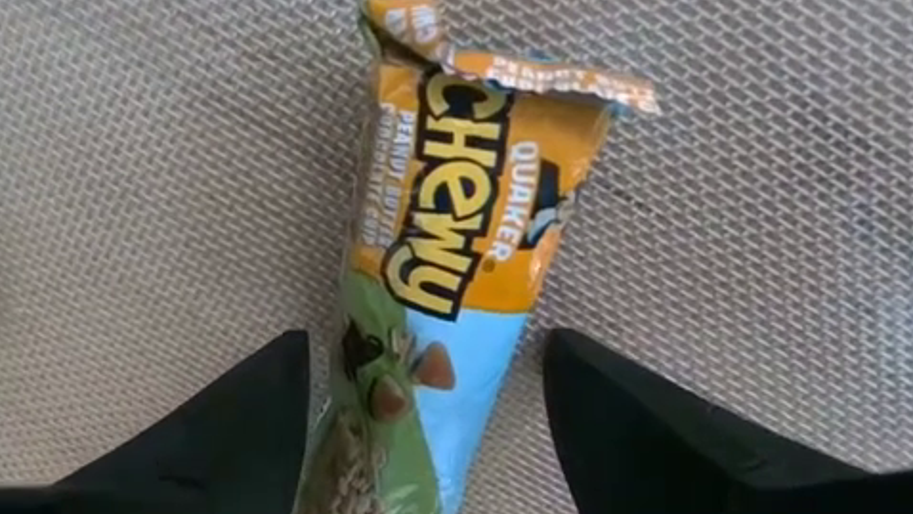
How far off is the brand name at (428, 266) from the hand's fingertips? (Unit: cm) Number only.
2.7
